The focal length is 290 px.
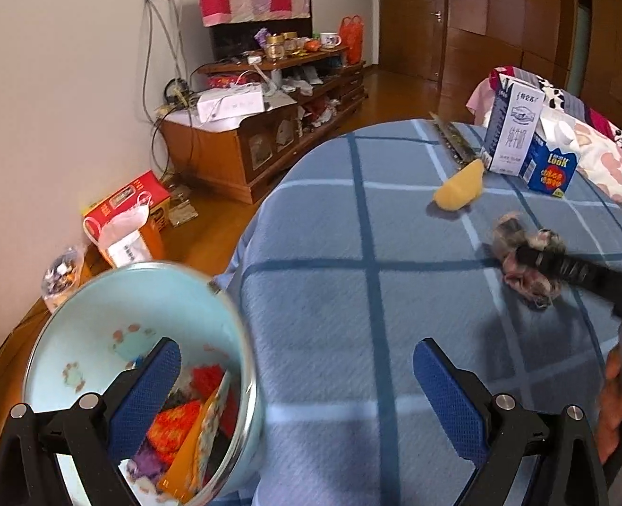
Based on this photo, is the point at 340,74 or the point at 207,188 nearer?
the point at 207,188

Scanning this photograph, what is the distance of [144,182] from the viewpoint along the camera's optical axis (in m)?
0.98

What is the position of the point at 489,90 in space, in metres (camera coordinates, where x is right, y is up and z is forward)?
(1.068, 0.959, 1.285)

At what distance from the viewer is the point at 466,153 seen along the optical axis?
0.32 metres

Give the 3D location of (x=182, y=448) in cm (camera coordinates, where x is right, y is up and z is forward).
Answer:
(-9.9, -15.4, 17.5)

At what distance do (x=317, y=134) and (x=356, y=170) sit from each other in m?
1.35

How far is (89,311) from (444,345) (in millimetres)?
304

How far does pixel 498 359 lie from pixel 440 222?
13.6cm

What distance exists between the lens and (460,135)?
355 millimetres

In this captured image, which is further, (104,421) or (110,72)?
(110,72)

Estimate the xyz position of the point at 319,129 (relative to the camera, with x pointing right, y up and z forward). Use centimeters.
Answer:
(5.5, 69.0, 153.9)

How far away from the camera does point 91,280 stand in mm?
213

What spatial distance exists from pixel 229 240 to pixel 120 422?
1091mm

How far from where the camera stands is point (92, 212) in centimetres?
87.1

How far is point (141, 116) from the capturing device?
1.02 metres

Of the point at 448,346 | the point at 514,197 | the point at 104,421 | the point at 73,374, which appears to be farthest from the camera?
the point at 514,197

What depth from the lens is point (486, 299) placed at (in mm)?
194

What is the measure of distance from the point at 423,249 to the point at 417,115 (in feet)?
7.85

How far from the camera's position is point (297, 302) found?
18.9 cm

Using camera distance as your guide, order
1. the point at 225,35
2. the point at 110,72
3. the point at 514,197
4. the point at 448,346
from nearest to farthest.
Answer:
the point at 448,346, the point at 514,197, the point at 110,72, the point at 225,35

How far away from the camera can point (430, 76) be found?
3.00m

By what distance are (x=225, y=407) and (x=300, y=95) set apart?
4.417ft

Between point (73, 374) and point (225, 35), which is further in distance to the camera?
point (225, 35)
